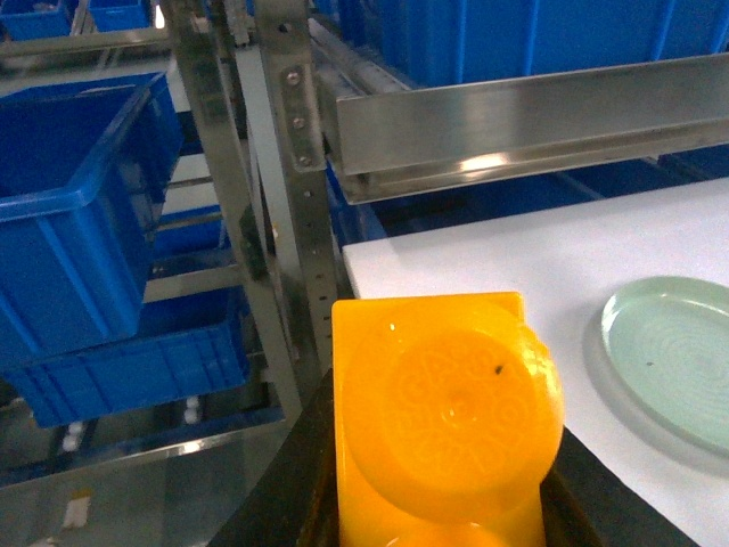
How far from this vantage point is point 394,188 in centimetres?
48.3

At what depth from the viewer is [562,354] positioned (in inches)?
16.07

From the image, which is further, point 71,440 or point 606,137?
point 71,440

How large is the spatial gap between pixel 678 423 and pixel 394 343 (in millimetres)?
376

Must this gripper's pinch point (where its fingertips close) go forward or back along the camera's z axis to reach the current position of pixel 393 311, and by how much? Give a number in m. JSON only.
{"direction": "back", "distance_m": 0.028}

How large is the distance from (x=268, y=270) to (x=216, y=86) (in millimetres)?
256

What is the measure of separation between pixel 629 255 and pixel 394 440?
0.528m

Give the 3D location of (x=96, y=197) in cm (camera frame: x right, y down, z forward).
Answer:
(-26.1, -8.2, 43.0)

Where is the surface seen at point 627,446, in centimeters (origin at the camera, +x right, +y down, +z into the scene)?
(19.4, 12.4, 34.7)

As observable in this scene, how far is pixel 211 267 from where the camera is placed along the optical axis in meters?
0.625

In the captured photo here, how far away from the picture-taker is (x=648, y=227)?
0.543 meters

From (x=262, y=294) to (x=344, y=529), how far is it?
628 mm

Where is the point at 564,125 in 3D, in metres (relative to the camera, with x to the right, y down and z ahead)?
(0.197, -0.164, 0.469)

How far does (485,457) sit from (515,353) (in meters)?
0.015

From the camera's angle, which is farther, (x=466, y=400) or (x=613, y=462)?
(x=613, y=462)

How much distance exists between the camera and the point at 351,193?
0.475 m

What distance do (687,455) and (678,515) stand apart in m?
0.050

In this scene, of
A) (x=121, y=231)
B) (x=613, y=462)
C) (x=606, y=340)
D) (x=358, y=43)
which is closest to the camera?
(x=613, y=462)

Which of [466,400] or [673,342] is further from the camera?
[673,342]

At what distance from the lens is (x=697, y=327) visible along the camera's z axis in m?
0.423

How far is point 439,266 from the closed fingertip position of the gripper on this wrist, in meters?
0.414

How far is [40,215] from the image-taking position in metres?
0.390

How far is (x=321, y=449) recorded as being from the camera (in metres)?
0.068

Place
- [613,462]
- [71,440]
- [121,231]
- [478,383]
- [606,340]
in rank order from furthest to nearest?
[71,440] → [121,231] → [606,340] → [613,462] → [478,383]

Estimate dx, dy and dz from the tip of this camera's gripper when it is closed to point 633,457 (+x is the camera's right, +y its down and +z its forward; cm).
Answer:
(18.7, 10.8, 24.1)

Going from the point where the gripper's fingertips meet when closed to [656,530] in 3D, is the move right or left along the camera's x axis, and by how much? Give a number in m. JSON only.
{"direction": "right", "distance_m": 0.028}

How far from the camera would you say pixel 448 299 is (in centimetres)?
7.1
